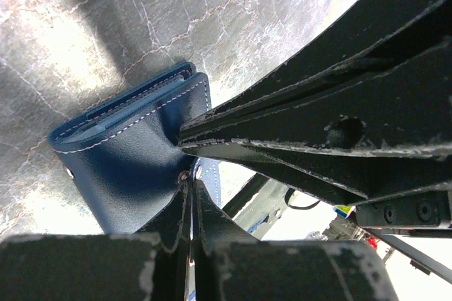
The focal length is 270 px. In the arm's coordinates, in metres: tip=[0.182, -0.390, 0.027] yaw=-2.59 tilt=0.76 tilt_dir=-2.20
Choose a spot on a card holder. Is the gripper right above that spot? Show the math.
Card holder: pixel (122, 157)
Spot straight below the gripper: (168, 167)
Gap right in the picture: about -0.034 m
Gap up in the picture: about 0.034 m
Picture right, in the arm's axes = (cos(yaw), sin(yaw)) = (cos(-2.59), sin(-2.59)) = (-0.852, -0.524)
Picture up, in the arm's axes = (-sin(yaw), cos(yaw)) = (0.524, -0.852)
Move = gap right * picture right + gap up * picture up = -0.034 * (-0.852, -0.524) + 0.034 * (0.524, -0.852) = (0.047, -0.011) m
New position = tip + move = (0.182, -0.390) + (0.047, -0.011) = (0.229, -0.401) m
Distance to move = sqrt(0.047^2 + (-0.011)^2) = 0.048 m
Lined up (within 0.02 m)? 0.048 >= 0.02, so no
